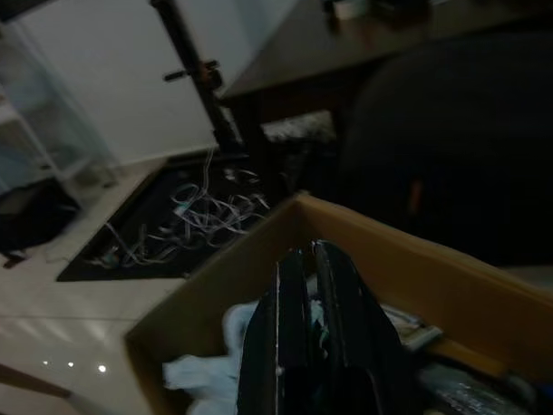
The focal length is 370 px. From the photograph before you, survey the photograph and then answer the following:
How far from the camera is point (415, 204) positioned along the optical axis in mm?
515

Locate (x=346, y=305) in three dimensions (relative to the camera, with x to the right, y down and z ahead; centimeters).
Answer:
(1.5, 2.1, 7.9)

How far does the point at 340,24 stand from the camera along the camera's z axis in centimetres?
85.7

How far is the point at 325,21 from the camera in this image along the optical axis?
91.1 centimetres

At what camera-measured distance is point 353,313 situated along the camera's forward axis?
0.254ft

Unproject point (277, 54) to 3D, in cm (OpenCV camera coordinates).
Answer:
(0.3, -33.9, 82.7)

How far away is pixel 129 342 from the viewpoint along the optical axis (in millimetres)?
381

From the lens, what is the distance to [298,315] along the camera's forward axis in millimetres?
77

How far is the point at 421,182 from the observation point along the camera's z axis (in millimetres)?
498

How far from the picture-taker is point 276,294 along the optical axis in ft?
0.277

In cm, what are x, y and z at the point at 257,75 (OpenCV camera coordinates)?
(-4.0, -27.2, 76.9)

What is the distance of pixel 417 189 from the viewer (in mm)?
505
